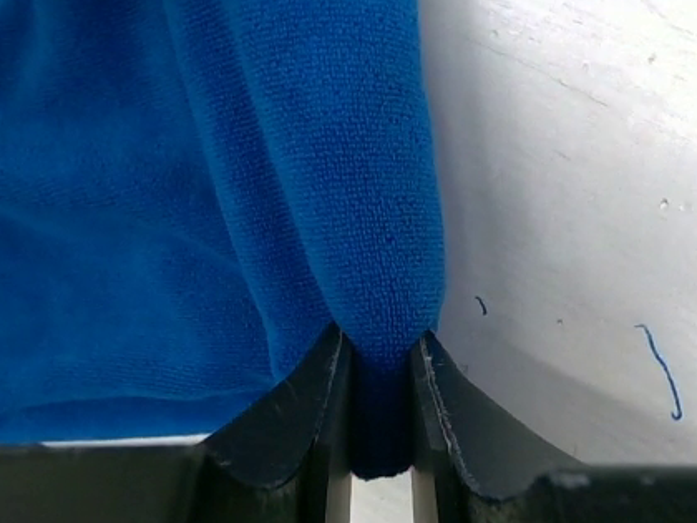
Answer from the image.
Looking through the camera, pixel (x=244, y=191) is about sixteen centimetres away.
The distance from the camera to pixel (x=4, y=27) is nineteen centimetres.
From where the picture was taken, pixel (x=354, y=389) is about fourteen centimetres away.
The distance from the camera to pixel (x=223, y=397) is nineteen centimetres.
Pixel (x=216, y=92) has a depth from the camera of sixteen centimetres.
